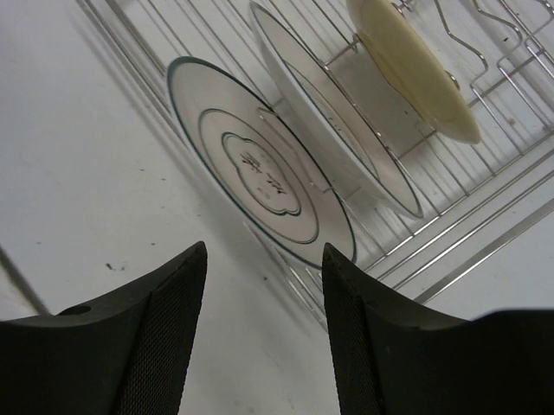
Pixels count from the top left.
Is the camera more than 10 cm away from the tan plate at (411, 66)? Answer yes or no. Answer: Yes.
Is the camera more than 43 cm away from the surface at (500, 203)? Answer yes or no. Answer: No.
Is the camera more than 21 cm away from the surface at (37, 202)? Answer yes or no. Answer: Yes.
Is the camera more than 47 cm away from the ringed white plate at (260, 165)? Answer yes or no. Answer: No.
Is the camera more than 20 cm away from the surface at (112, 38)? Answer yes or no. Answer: Yes.
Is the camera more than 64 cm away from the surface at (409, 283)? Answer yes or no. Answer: No.
